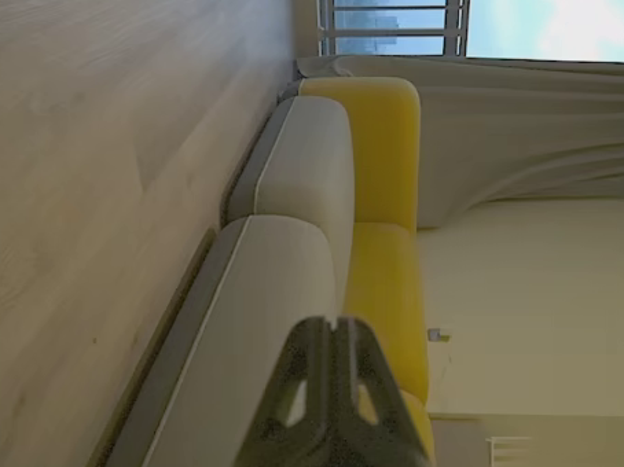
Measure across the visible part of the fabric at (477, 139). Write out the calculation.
Physical span ≈ 82.8 cm
Edge pixels: (475, 204), (480, 61)
Span in pixels = √((480 − 475)² + (204 − 61)²) = 143 px
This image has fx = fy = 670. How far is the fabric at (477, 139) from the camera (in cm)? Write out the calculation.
Depth = focal length × physical span / span in pixels = 670 × 82.8 / 143 = 387.9 cm
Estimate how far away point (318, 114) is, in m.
2.739
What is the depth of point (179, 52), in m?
1.682
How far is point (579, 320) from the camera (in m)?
3.098
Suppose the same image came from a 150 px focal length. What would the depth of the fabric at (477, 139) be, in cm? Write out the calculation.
Depth = focal length × physical span / span in pixels = 150 × 82.8 / 143 = 86.9 cm
